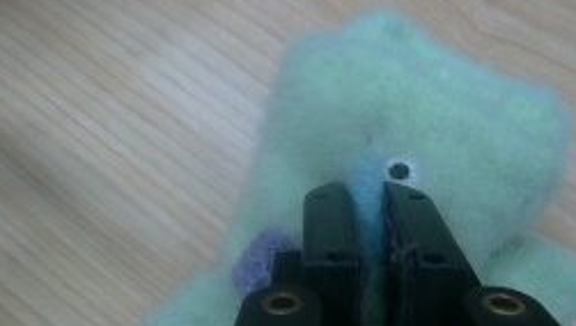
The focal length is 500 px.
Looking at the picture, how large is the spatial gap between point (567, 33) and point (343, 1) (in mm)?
85

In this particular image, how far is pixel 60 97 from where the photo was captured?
0.569ft

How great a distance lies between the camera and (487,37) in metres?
0.183

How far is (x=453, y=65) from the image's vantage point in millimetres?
99

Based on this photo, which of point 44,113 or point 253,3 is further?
point 253,3

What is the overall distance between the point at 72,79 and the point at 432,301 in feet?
0.496

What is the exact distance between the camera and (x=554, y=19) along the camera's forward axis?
0.187m

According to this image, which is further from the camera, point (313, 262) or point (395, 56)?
point (395, 56)

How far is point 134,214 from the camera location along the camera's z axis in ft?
0.495

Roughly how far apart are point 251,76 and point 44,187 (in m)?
0.075

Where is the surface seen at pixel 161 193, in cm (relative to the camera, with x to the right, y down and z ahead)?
(-3.8, 1.0, 15.4)

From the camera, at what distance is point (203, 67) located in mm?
178

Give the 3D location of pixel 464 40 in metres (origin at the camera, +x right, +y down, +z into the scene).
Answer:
(0.065, -0.045, 0.183)

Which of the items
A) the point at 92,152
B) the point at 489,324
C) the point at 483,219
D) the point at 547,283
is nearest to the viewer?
the point at 489,324

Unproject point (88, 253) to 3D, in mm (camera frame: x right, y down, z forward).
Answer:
(-57, 26, 145)

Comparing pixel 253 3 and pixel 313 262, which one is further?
pixel 253 3

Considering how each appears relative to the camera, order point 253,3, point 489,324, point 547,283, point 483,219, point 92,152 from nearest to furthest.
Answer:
point 489,324
point 483,219
point 547,283
point 92,152
point 253,3

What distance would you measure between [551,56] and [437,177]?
4.77 inches

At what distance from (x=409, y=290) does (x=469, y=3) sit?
0.155m

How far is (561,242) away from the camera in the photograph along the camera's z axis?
143 millimetres

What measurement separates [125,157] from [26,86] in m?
0.047

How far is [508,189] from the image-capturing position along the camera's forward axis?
3.34 inches

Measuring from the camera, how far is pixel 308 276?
7.1 centimetres
